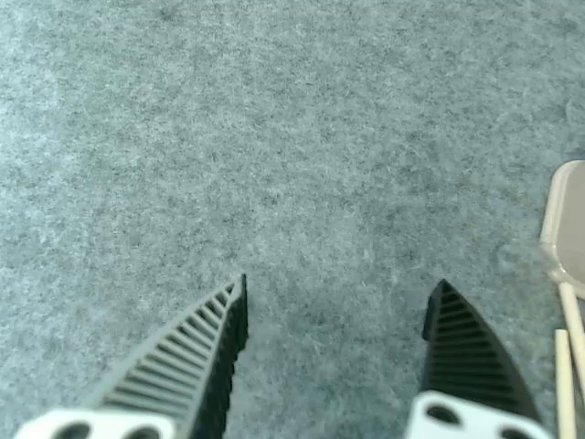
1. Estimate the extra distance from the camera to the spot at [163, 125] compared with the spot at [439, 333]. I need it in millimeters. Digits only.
108
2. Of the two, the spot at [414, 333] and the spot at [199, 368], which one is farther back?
spot at [414, 333]
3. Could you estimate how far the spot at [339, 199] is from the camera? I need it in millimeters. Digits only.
206
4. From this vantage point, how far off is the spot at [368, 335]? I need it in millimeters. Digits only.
187
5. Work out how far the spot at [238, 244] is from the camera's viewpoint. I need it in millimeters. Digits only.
193
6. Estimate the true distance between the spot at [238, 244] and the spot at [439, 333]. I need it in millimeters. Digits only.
111
